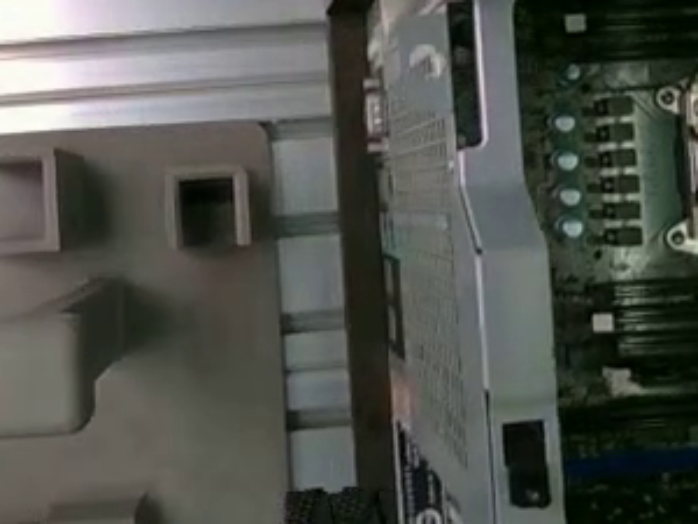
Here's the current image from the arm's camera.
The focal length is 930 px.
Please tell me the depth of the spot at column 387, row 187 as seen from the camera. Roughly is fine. The spot at column 387, row 187 sits 35 cm from the camera.
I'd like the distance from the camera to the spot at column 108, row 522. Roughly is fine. The spot at column 108, row 522 appears at a camera distance of 35 cm.
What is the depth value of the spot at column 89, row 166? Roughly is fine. The distance from the camera to the spot at column 89, row 166 is 37 cm.
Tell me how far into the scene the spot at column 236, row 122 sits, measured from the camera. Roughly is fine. Measured from the camera, the spot at column 236, row 122 is 37 cm away.
